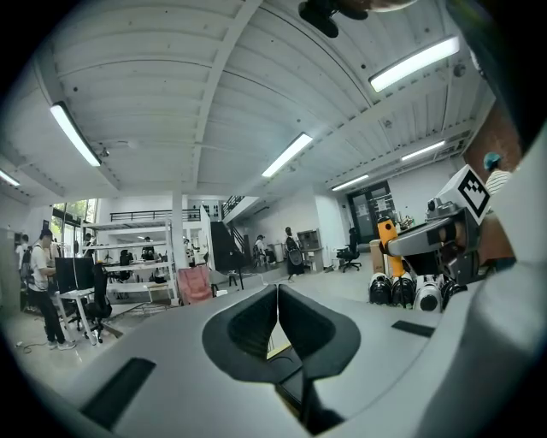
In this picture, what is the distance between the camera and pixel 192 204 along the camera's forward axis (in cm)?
798.9

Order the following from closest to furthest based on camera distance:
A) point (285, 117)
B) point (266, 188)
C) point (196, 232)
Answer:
point (285, 117) < point (266, 188) < point (196, 232)

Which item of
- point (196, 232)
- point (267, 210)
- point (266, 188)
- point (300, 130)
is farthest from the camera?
point (196, 232)

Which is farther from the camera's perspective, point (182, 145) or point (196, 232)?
point (196, 232)

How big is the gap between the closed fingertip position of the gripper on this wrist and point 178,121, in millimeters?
2245

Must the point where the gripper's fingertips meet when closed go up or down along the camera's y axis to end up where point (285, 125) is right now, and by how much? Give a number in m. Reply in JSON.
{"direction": "up", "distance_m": 1.545}

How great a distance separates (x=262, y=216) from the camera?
5513 millimetres

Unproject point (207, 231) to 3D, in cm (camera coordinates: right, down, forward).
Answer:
(-283.2, 44.7, 494.2)

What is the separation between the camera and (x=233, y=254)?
2.78 meters

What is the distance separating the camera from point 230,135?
1.78 m

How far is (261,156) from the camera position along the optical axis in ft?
7.82

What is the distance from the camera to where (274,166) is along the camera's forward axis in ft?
7.17

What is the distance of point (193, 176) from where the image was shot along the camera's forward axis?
93.08 inches

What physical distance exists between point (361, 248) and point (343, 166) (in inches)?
143.84

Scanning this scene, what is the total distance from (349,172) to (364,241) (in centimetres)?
307.7

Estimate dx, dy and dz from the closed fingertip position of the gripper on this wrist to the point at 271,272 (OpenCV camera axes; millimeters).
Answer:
(-152, 1491, 3577)

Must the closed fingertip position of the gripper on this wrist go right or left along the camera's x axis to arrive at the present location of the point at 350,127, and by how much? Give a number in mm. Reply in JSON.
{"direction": "right", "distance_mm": 1286}

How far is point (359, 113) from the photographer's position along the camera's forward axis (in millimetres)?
1513

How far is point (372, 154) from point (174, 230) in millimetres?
5161

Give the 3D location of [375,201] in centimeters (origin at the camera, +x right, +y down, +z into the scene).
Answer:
(404.8, -78.0, 449.7)

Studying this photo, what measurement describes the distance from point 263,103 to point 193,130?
1.08 meters

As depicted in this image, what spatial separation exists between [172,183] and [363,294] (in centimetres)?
467.6

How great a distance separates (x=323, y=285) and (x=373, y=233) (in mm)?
3610

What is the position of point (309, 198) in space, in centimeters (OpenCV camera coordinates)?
(109.7, -73.6, 411.5)

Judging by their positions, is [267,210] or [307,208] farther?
[267,210]

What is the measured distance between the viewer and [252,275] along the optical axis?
137.56 inches

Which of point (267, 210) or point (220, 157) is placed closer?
point (220, 157)
